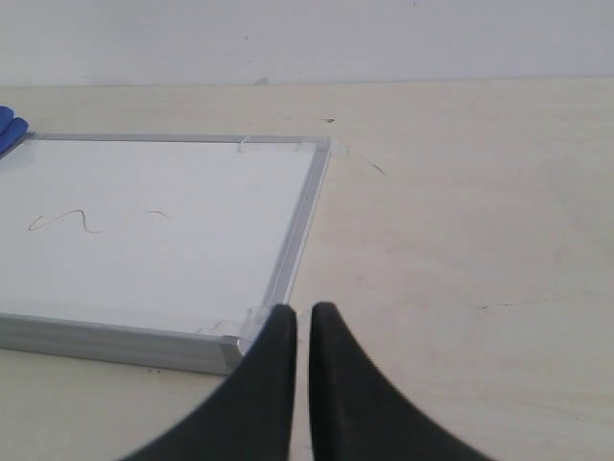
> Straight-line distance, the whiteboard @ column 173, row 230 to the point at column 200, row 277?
64 mm
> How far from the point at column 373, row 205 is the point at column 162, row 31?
428 mm
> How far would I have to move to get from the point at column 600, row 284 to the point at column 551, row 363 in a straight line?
81 mm
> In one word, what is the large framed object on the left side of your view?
Whiteboard
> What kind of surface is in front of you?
A light wooden tabletop
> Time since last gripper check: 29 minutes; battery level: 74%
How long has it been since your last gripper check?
29 minutes
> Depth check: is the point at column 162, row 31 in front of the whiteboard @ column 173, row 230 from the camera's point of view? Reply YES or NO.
NO
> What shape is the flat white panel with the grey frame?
Rectangular
